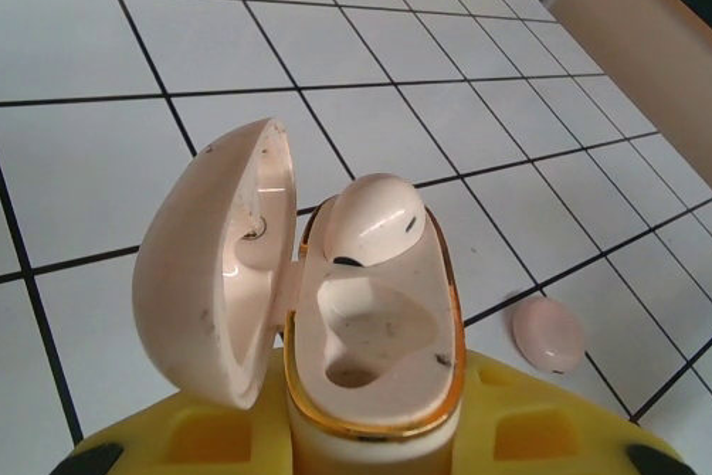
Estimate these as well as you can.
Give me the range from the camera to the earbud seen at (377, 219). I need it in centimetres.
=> approximately 9 centimetres
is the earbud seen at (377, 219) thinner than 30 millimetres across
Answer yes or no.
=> yes
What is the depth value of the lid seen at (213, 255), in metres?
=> approximately 0.06 metres
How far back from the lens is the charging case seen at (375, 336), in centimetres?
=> approximately 8 centimetres
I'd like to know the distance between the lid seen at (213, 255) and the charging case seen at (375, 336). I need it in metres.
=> approximately 0.03 metres
